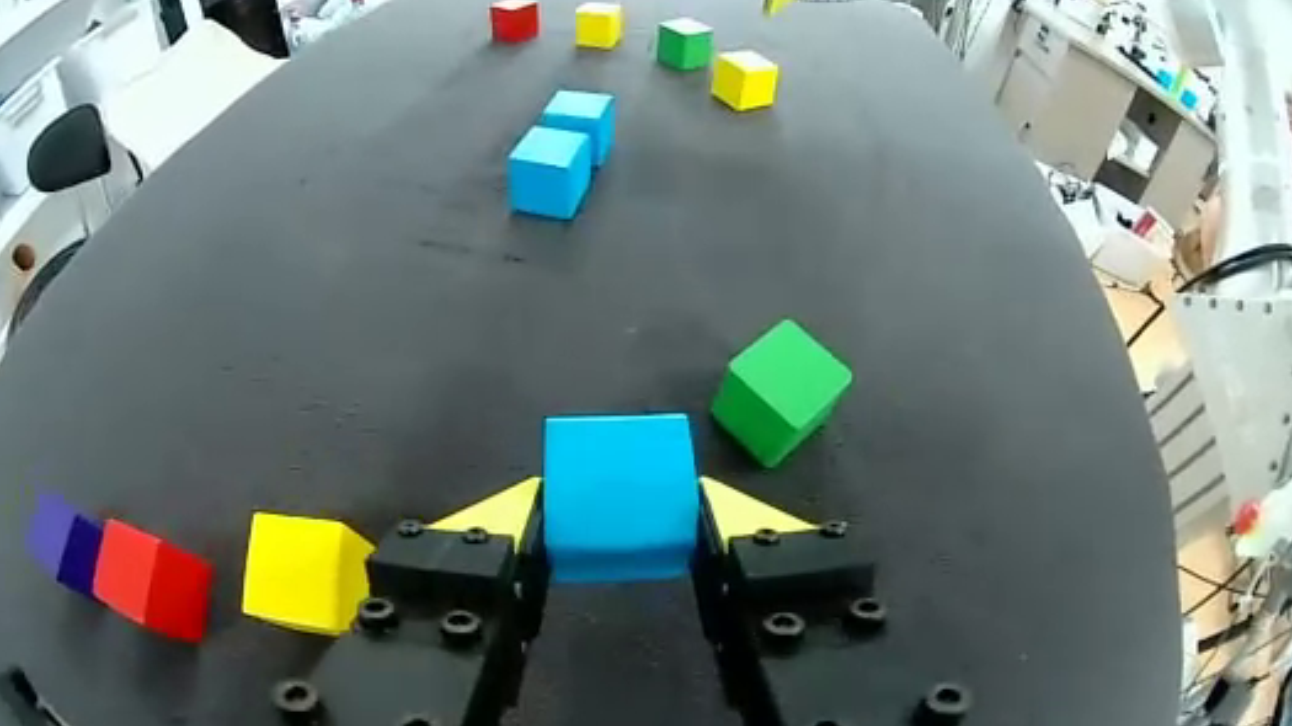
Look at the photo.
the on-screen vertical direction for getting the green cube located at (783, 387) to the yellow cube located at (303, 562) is down
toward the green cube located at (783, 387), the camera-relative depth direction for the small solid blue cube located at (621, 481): farther
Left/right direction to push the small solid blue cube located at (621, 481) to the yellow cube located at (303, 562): left.
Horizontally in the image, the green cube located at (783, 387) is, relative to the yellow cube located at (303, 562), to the right.
